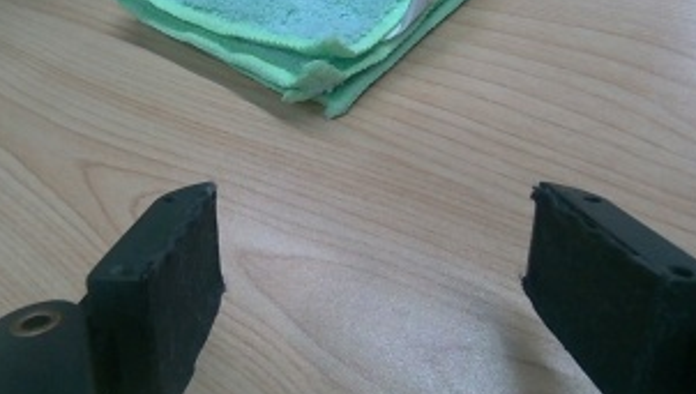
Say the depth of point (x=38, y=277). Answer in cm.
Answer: 14.0 cm
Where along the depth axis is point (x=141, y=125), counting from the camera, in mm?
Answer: 175 mm
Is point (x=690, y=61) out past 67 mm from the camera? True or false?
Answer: True
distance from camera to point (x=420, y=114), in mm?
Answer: 162 mm
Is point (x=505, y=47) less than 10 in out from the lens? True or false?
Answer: True
